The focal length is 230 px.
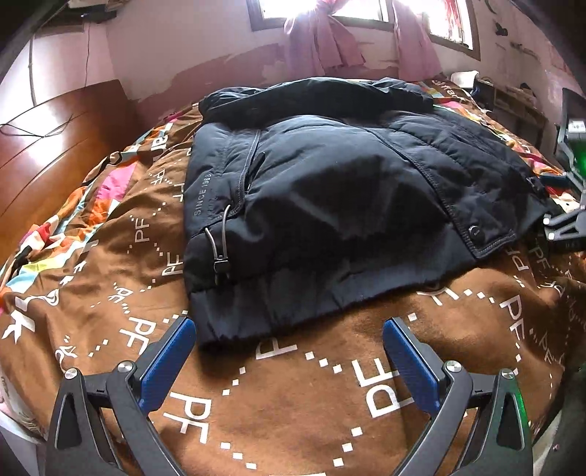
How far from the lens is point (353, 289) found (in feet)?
0.413

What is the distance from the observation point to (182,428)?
0.083 meters

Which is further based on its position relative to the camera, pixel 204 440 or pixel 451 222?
pixel 451 222

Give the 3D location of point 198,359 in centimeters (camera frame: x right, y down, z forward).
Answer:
(-5.9, 6.7, 12.6)

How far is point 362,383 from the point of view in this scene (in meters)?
0.092

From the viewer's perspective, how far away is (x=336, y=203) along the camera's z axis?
145 mm

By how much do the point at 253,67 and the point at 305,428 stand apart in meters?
1.529

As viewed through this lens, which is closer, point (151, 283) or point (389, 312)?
point (389, 312)

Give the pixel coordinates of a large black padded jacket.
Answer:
(329,190)

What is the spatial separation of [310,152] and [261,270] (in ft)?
0.329

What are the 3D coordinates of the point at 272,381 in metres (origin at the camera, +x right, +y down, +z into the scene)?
(-0.009, 0.067, 0.107)

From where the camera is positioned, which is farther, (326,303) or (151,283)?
(151,283)

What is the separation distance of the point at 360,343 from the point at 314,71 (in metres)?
1.399

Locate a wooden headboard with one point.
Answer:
[55, 139]

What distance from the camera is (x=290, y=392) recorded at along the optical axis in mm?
99

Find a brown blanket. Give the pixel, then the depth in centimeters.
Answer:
(293, 402), 9.4 centimeters

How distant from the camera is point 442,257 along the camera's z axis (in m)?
0.125

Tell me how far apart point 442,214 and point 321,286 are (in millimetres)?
108

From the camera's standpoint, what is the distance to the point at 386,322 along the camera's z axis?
0.102 m

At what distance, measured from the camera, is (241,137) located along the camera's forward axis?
0.256 meters
